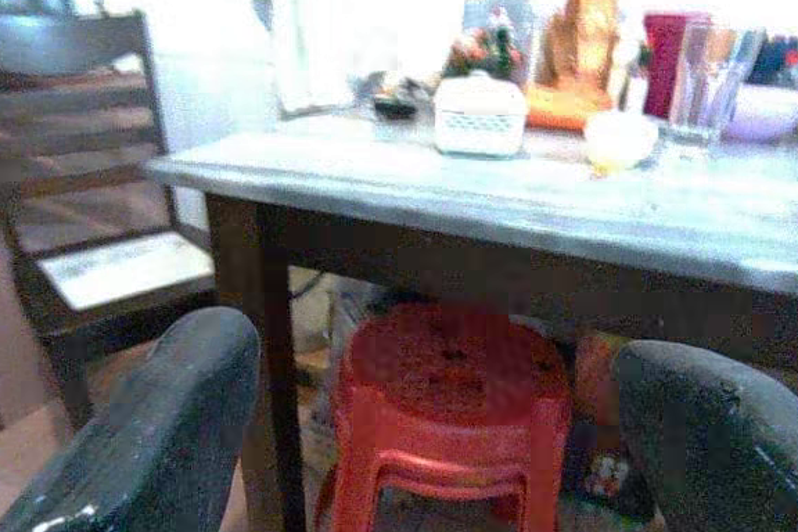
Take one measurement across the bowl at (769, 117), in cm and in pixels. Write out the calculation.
Real size ≈ 7.0 cm
Endpoints: (767, 140), (773, 86)
Size in the image = √((773 - 767)² + (140 - 86)²) = 54 px
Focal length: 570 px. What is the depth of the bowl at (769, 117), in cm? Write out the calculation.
Depth = focal length · real size / size in the image = 570 · 7.0 / 54 = 73.9 cm
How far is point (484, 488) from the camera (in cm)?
65.4
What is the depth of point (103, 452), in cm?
6.1
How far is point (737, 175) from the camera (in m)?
0.591
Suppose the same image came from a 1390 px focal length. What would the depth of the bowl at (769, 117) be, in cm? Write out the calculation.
Depth = focal length · real size / size in the image = 1390 · 7.0 / 54 = 180.2 cm
